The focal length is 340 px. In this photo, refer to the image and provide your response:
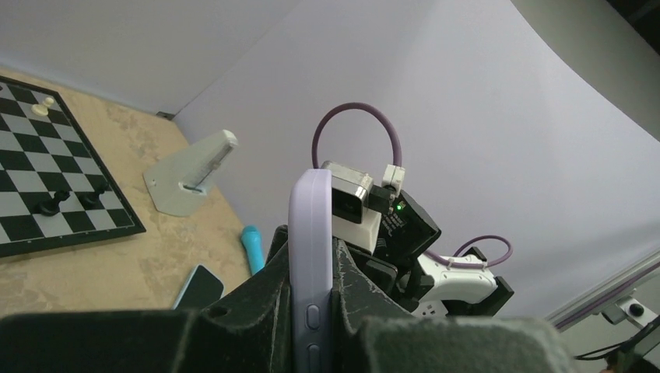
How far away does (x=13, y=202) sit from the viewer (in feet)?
1.346

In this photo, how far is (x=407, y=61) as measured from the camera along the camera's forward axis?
87.2cm

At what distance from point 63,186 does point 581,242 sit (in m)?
1.014

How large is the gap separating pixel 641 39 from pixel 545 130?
1810 millimetres

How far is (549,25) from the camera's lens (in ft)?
6.497

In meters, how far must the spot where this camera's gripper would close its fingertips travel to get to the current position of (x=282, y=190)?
0.783

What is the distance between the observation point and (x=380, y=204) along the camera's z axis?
0.799 feet

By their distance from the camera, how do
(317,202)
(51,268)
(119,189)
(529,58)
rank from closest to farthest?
(317,202)
(51,268)
(119,189)
(529,58)

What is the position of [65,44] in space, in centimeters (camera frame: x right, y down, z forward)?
(-51.3, -27.6, 62.9)

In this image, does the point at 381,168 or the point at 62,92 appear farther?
the point at 381,168

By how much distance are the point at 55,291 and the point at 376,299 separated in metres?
0.486

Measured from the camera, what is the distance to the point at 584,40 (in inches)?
76.56

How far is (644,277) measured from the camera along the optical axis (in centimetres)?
70.2

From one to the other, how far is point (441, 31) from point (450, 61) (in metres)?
0.082

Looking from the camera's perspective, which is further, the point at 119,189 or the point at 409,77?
the point at 409,77

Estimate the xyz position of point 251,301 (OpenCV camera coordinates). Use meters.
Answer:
(-0.020, 0.027, 0.080)

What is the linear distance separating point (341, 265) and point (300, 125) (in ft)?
2.761

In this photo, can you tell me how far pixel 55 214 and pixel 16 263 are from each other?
0.255 ft

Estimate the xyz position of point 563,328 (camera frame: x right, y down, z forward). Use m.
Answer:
(0.514, 0.312, 0.743)

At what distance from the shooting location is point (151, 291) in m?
0.523

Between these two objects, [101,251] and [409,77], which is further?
[409,77]

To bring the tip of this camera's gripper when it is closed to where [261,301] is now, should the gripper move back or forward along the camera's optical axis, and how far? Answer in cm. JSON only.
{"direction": "back", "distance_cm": 6.9}

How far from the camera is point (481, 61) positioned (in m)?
0.837

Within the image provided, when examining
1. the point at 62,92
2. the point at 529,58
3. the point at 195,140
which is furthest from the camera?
the point at 195,140

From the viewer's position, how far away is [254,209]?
0.933 m

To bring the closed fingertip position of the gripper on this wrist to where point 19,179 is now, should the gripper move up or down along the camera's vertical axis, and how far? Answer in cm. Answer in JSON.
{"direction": "up", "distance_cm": 3.7}

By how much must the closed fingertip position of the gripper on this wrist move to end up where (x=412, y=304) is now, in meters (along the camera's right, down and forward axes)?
(0.094, 0.103, 0.221)
